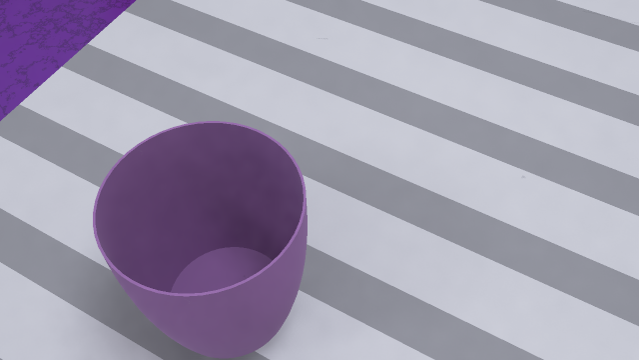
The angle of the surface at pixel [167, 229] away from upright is 10°.
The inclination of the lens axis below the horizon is 53°.
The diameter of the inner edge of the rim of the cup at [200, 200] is 3.1 inches.
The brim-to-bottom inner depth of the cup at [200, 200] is 3.1 inches.
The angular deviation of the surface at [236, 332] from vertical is 7°.
